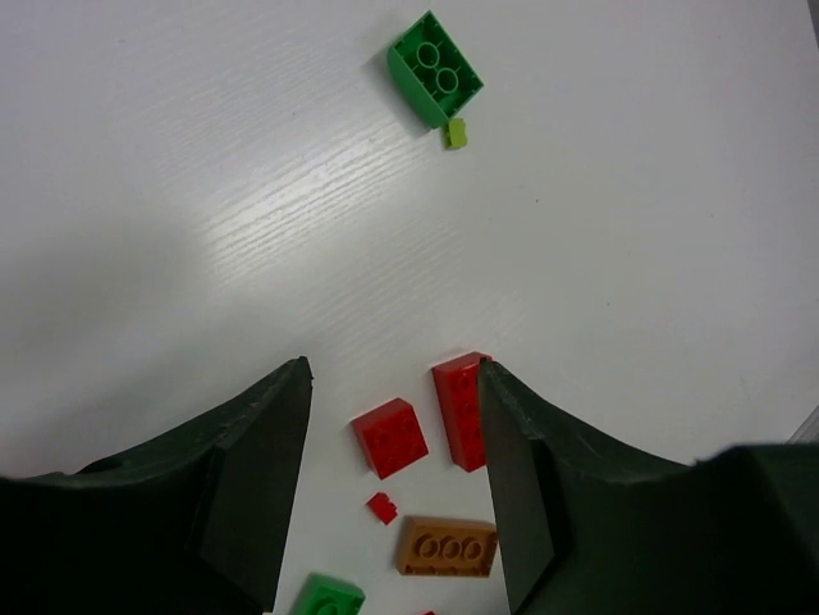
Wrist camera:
Operator: Please give distance of the orange-brown plastic brick seen at <437, 547> from the green brick seen at <437, 80>.
Robot: Approximately 26.7 centimeters
Operator: For the green brick seen at <437, 80>, is its width over 2 centimeters?
Robot: Yes
Operator: More than 1.4 centimeters wide: is that true of the red plastic brick seen at <390, 438>?
Robot: Yes
Operator: Determine the distance from the red plastic brick seen at <390, 438> to the small yellow-green lego seen at <456, 127>.
Robot: Approximately 17.8 centimeters
